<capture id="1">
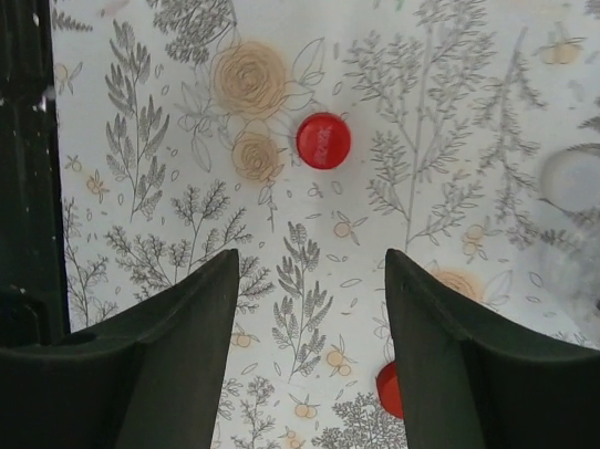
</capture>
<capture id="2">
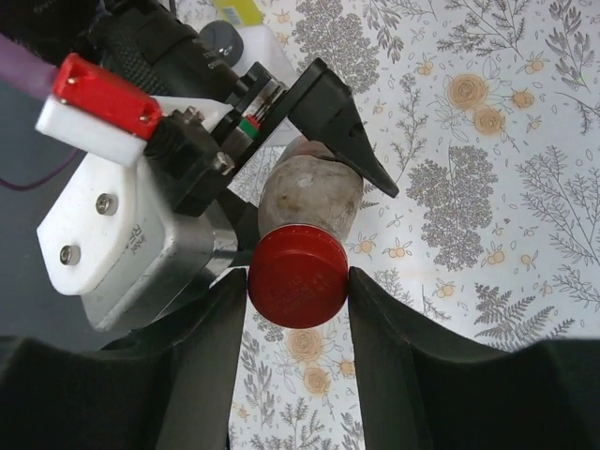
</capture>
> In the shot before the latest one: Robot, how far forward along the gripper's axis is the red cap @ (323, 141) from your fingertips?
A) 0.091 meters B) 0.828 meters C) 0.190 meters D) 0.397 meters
A)
